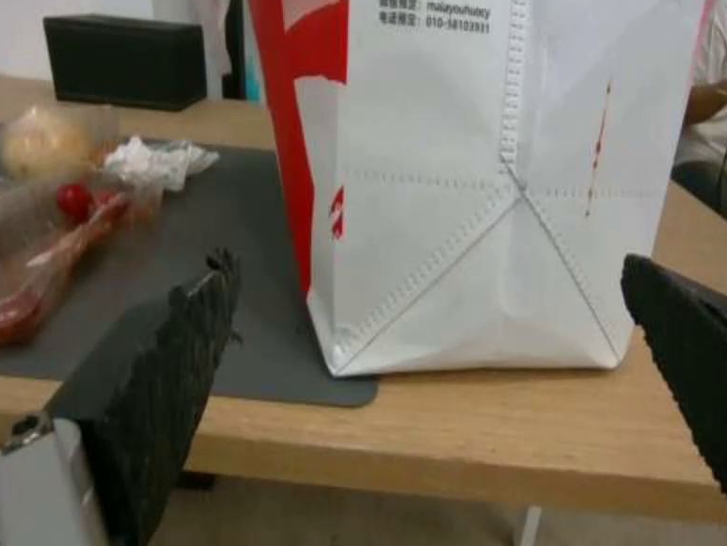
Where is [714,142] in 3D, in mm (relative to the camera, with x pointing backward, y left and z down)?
(-1421, -1160, -323)

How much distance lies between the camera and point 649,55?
0.764 ft

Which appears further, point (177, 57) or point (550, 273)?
point (177, 57)

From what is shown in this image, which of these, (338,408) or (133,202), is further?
(133,202)

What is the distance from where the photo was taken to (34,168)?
48.1cm

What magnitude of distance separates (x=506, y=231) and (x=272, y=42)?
16.1 centimetres

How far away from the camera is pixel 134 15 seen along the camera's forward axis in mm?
852

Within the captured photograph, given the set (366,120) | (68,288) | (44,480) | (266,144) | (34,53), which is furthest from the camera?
(34,53)

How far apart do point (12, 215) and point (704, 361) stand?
0.464 m

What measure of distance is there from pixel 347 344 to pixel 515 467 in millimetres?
109

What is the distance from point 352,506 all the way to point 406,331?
3.392ft

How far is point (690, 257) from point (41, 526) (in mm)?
575

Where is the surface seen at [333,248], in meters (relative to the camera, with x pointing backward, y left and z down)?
(-0.265, 0.017, -0.010)

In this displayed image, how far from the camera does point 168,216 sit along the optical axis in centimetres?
46.5

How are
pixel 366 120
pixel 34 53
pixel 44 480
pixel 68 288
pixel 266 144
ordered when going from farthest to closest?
pixel 34 53
pixel 266 144
pixel 68 288
pixel 366 120
pixel 44 480

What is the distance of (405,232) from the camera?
257 mm

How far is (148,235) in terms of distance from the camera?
431 mm

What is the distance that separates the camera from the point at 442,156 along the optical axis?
0.807 feet

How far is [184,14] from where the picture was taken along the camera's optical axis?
963 millimetres

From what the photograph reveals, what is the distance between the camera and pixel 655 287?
10.5cm

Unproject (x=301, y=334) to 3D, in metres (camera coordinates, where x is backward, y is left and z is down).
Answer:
(-0.320, 0.042, 0.032)

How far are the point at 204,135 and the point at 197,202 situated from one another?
0.720ft
